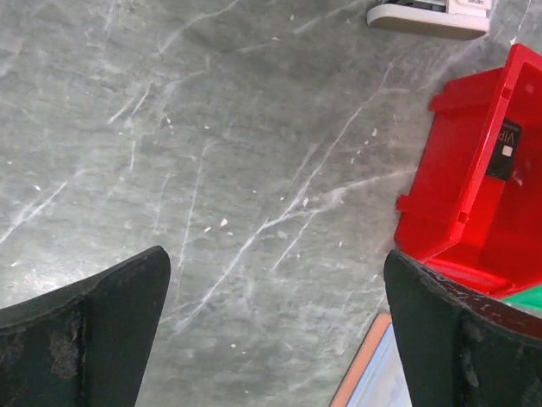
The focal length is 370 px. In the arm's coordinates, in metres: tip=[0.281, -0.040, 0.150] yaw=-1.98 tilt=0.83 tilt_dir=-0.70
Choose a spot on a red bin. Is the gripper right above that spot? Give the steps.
Red bin: at (493, 209)
Where the gripper would land: (225, 213)
Gap right in the picture: about 0.256 m
Gap up in the picture: about 0.000 m
Picture right, in the arm's axes = (cos(yaw), sin(yaw)) = (cos(-1.98), sin(-1.98)) = (-0.398, -0.917)
Picture up, in the arm's axes = (-sin(yaw), cos(yaw)) = (0.917, -0.398)
Move = gap right * picture right + gap up * picture up = 0.256 * (-0.398, -0.917) + 0.000 * (0.917, -0.398) = (-0.102, -0.235) m
Goal = tip + move = (0.281, -0.040) + (-0.102, -0.235) = (0.179, -0.275) m
Length of the move = sqrt((-0.102)^2 + (-0.235)^2) = 0.256 m
Lined up (within 0.02 m)? 0.256 >= 0.02, so no
